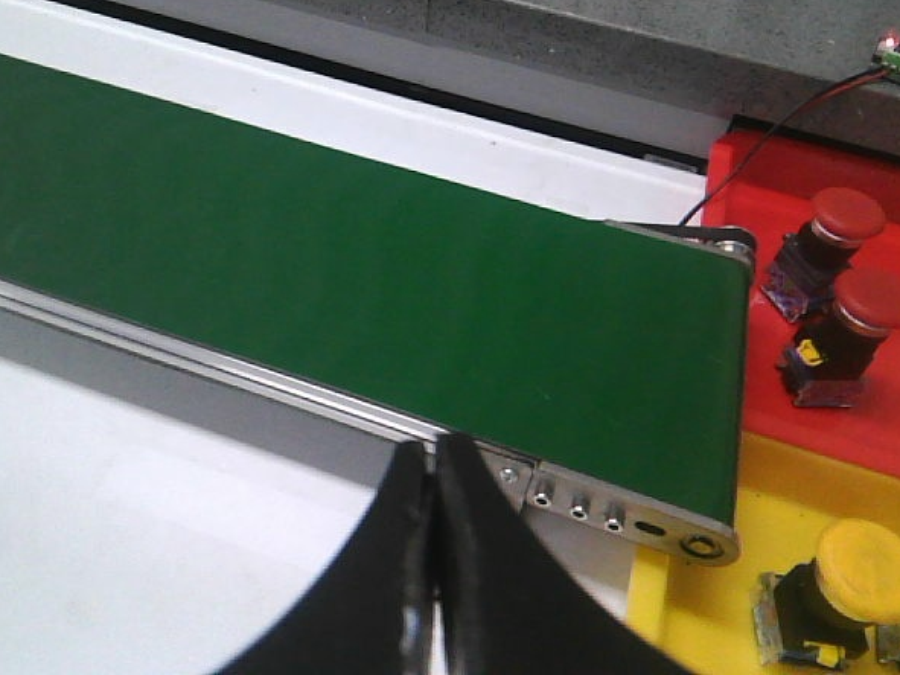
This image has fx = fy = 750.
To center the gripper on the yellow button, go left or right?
right
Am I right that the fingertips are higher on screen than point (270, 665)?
yes
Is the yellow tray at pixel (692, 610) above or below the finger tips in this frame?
below
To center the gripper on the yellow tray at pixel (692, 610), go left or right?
right
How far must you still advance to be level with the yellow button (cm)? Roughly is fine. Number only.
12
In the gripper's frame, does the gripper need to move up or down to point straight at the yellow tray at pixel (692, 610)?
down
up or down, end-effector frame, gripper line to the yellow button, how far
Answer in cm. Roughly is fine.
11 down
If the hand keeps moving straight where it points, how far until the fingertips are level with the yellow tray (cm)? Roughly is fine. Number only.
16
